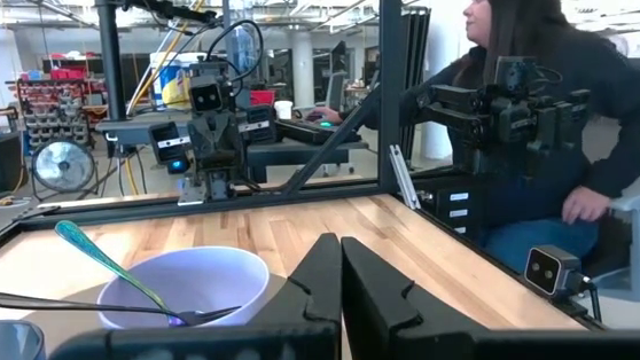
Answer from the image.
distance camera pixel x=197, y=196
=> 0.62m.
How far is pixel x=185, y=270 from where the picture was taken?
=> 0.36m.
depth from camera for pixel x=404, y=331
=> 0.06m.
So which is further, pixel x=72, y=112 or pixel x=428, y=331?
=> Pixel x=72, y=112.
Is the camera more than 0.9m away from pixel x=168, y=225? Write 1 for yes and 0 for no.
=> 0
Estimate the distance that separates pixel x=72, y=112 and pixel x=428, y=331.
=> 3.82m.
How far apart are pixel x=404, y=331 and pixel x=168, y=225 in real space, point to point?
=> 0.53m.
